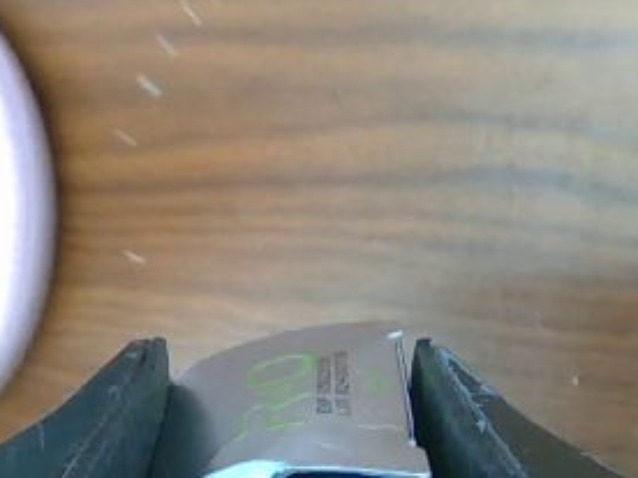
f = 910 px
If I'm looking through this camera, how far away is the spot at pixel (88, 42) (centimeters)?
It's roughly 29.7 cm from the lens.

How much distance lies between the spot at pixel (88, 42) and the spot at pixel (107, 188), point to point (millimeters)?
It comes to 48 mm.

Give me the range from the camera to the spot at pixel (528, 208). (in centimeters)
Roughly 24.1 cm.

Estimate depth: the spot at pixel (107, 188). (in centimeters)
The camera is 29.7 cm from the spot at pixel (107, 188).

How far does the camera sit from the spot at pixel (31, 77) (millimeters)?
308 mm.

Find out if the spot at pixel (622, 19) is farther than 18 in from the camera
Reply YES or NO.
NO

